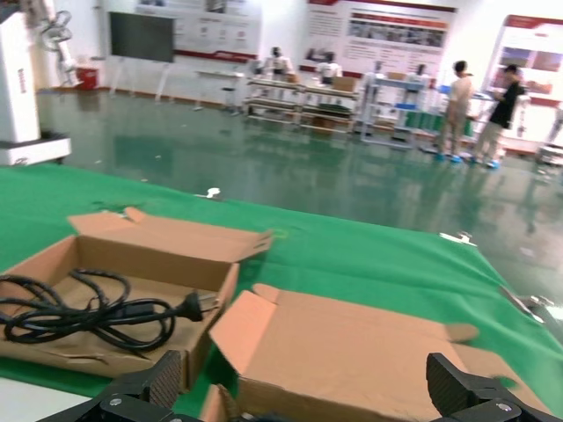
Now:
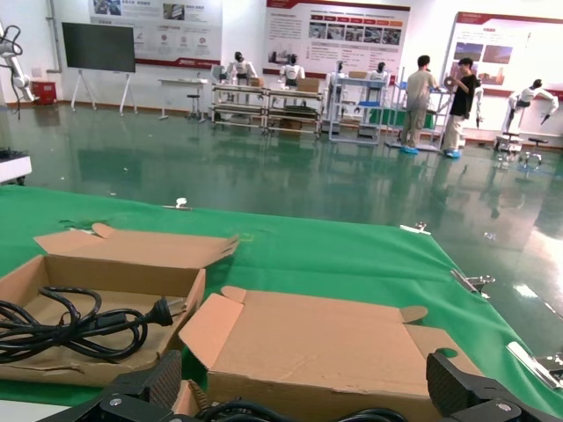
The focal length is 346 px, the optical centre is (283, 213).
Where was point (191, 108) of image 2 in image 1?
[225, 101]
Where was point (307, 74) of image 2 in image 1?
[344, 73]
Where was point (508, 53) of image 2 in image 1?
[558, 60]
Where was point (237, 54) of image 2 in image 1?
[275, 49]
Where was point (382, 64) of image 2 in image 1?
[422, 66]
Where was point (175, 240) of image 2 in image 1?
[207, 230]
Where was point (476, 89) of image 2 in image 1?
[520, 97]
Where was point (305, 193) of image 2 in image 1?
[334, 193]
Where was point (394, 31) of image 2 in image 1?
[437, 32]
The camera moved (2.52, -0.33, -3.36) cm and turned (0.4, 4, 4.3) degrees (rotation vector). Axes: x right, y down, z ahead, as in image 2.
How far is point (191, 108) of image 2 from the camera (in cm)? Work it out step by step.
Match in image 1: (225, 101)
Lens distortion: small
With the camera's turn undone = (225, 101) rotated by (-0.4, -4, -4.3) degrees = (192, 108)
Disparity in x = 192 − 191 = 1 px, too small to triangulate
Depth ≈ 637.8 cm
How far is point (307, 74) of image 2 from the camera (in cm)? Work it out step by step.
Match in image 1: (344, 73)
Lens distortion: small
With the camera's turn undone = (344, 73) rotated by (-0.4, -4, -4.3) degrees = (309, 74)
Disparity in x = 309 − 307 = 2 px, too small to triangulate
Depth ≈ 628.2 cm
